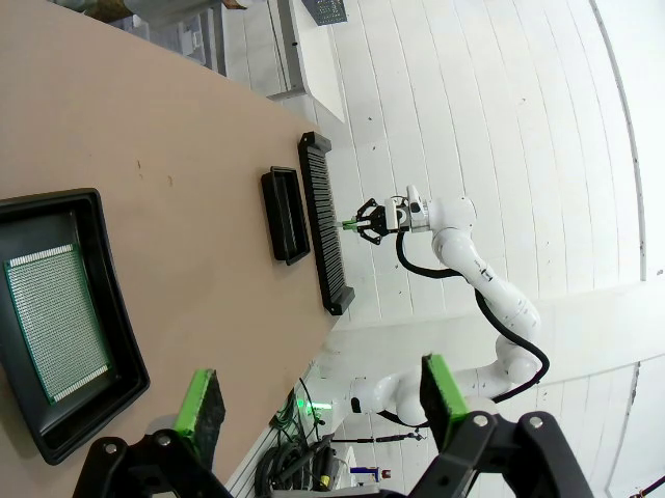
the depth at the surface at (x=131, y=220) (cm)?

35.3 cm

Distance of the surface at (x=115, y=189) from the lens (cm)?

33.2 cm

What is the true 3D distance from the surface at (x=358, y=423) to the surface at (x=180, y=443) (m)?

2.469 m

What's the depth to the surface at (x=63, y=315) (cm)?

25.5 cm

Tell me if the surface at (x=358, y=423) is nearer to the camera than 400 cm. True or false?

true

